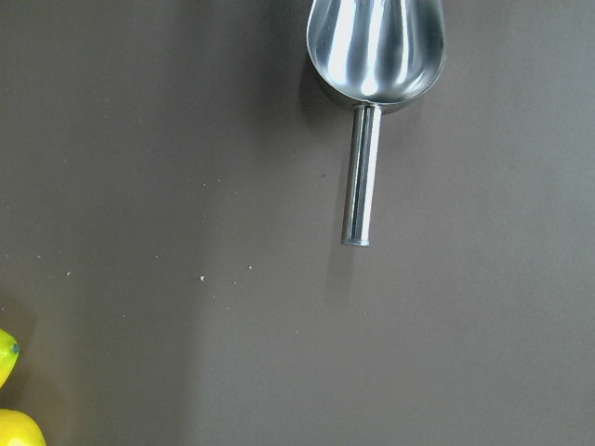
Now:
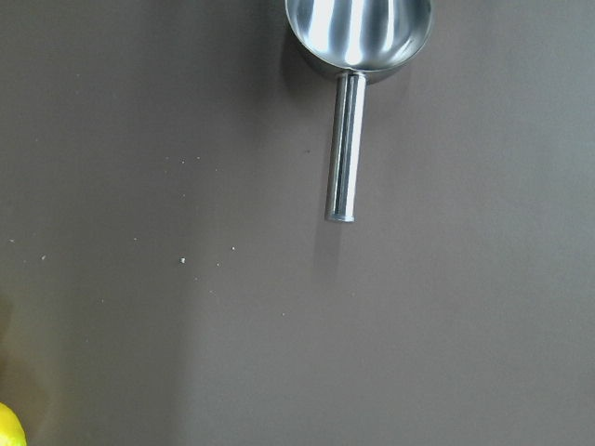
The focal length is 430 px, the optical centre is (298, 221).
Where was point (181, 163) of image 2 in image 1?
[202, 185]
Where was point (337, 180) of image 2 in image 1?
[353, 206]
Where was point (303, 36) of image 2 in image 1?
[322, 69]
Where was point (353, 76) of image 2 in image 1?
[369, 108]
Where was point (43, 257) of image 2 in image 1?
[68, 273]
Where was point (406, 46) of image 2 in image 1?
[419, 80]
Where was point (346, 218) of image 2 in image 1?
[361, 243]
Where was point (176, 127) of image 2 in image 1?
[198, 151]
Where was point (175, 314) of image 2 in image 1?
[192, 330]
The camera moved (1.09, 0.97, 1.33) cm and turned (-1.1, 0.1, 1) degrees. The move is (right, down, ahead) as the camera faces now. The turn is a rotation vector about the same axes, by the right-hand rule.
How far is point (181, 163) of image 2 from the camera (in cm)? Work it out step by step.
Same point in image 1: (202, 185)
Lens distortion: small
Corrected for the turn = (202, 185) rotated by (1.1, -0.1, -1) degrees = (200, 178)
Shift in x = 200 - 181 = 19 px
Pixels from centre = 200 - 298 = -98 px
Depth = (focal length * move right - pixels from centre * move ahead) / shift = (430 * 1.09 - (-98) * 1.33) / 19 = (468.7 - (-130.34)) / 19 = 599.04 / 19 = 31.5 cm
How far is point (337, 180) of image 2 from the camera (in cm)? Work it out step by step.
Same point in image 1: (353, 206)
Lens distortion: small
Corrected for the turn = (353, 206) rotated by (1.1, -0.1, -1) degrees = (352, 197)
Shift in y = 197 - 180 = 17 px
Pixels from centre = 197 - 221 = -24 px
Depth = (focal length * move down - pixels from centre * move ahead) / shift = (430 * 0.97 - (-24) * 1.33) / 17 = (417.1 - (-31.92)) / 17 = 449.02 / 17 = 26.4 cm
